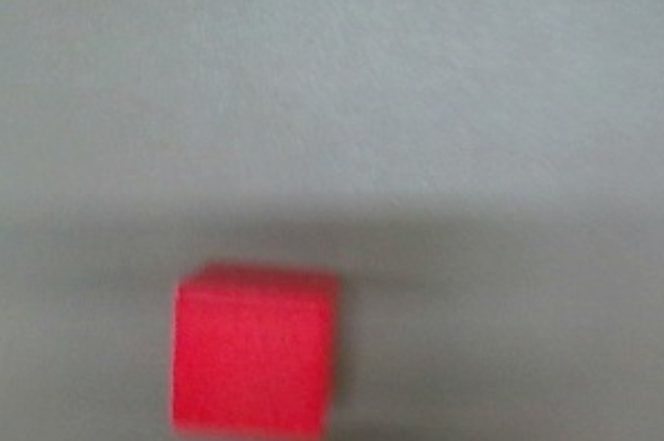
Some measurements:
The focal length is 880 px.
How wide is the small matte red cube, for grasping purposes, in inches?
Answer:
2.0
In this picture, how far from the camera is the small matte red cube, in inches?
Answer:
11.0
